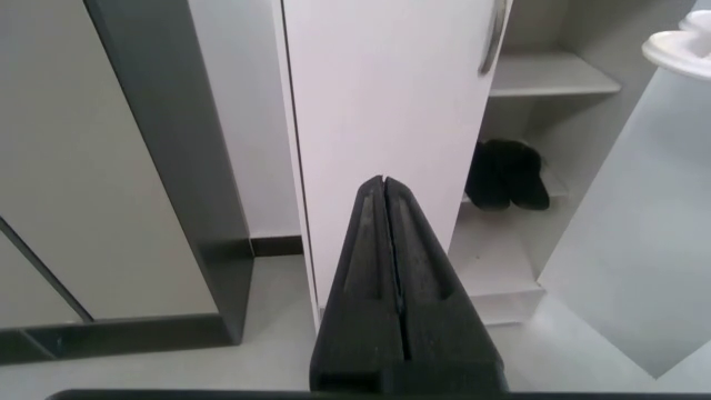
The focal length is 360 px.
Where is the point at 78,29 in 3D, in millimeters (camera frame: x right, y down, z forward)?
(-296, -188, 382)

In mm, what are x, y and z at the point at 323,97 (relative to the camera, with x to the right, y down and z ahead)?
(-40, -137, 457)

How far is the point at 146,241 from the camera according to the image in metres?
0.59

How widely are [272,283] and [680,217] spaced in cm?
83.8

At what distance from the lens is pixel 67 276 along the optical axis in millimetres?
619

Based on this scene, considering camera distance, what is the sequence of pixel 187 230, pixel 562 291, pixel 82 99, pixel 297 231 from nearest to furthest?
pixel 82 99 < pixel 187 230 < pixel 562 291 < pixel 297 231

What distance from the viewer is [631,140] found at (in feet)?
1.82

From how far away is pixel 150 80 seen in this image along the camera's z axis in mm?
475

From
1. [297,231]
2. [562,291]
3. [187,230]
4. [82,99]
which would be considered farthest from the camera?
[297,231]

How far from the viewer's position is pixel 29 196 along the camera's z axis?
1.667 feet

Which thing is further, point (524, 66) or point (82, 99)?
point (524, 66)

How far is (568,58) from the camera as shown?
0.64 metres

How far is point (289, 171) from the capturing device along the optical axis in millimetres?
859

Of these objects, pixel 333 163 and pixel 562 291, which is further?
pixel 562 291

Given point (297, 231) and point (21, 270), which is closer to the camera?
point (21, 270)

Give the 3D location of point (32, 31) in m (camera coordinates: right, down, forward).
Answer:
(-0.341, -0.184, 0.379)

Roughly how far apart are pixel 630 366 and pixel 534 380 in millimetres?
235

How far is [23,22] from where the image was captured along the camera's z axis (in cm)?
37.3

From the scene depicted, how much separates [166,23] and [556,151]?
727 millimetres

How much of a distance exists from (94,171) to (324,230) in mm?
341

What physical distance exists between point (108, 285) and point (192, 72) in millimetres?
408

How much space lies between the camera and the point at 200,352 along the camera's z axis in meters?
0.81

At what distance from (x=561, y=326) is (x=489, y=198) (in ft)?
1.53
